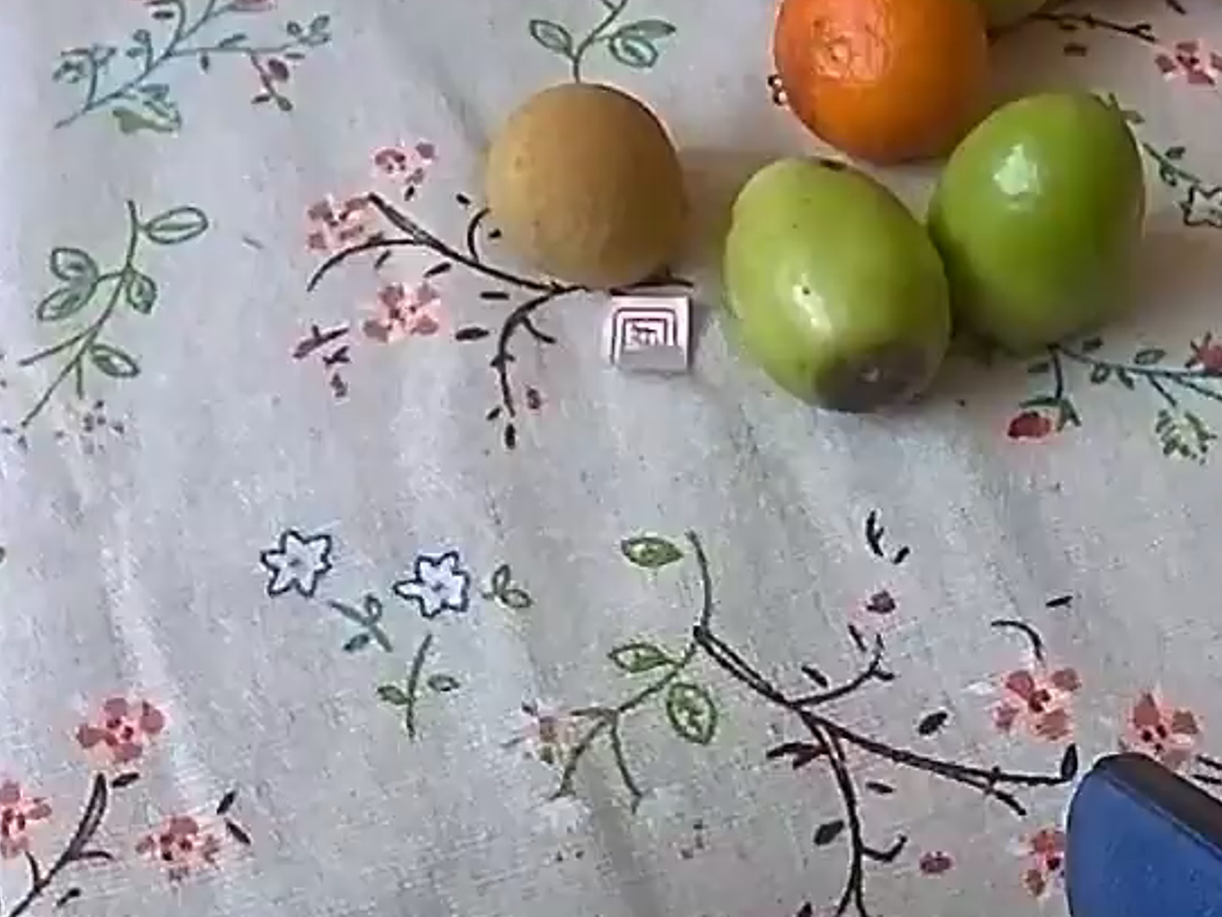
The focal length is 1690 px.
- Switching this landscape shot to portrait by rotating it 90 degrees to the right, is the green fruit at pixel (830, 272) below or above the brown round fruit at pixel (579, 170)?
= below
- If the green fruit at pixel (830, 272) is nudged a bit to the right in the camera view, does the horizontal gap between it and the brown round fruit at pixel (579, 170) shrink?
= no
